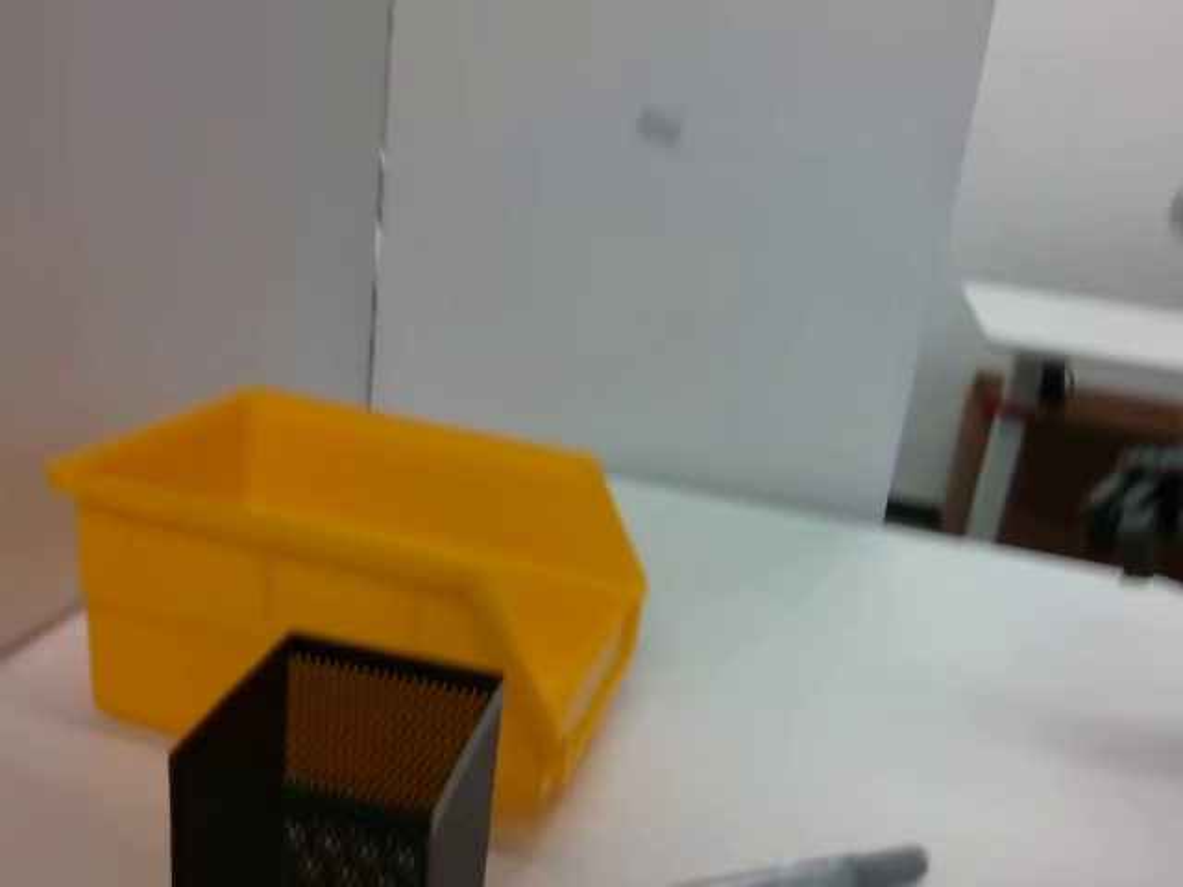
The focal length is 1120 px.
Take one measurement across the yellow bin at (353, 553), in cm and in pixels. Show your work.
Real size ≈ 24.1 cm
Edges: (77, 542), (631, 657)
Apparent size = √((631 - 77)² + (657 - 542)²) = 566 px
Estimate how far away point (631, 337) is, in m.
0.822
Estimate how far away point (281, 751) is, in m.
0.366
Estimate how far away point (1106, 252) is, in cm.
258.2
